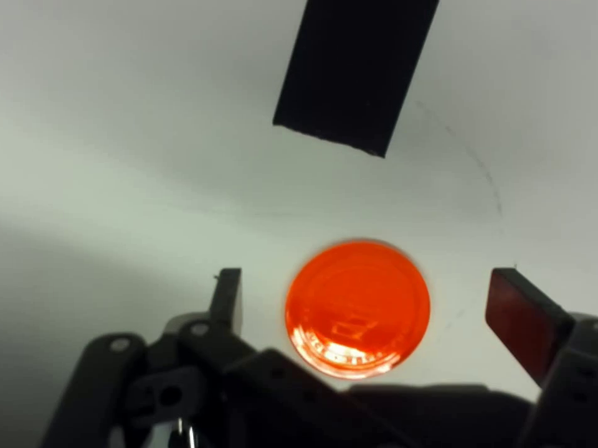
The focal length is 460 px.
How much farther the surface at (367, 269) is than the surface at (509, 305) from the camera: 5.9 cm.
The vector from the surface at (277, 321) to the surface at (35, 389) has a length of 11.6 cm.
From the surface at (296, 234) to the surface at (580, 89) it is 13.3 cm.
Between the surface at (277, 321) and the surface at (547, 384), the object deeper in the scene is the surface at (277, 321).
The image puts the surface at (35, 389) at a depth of 20.5 cm.
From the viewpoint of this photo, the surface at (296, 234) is 20.0 cm away.
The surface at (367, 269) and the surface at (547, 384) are 11.8 cm apart.
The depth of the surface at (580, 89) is 19.8 cm.
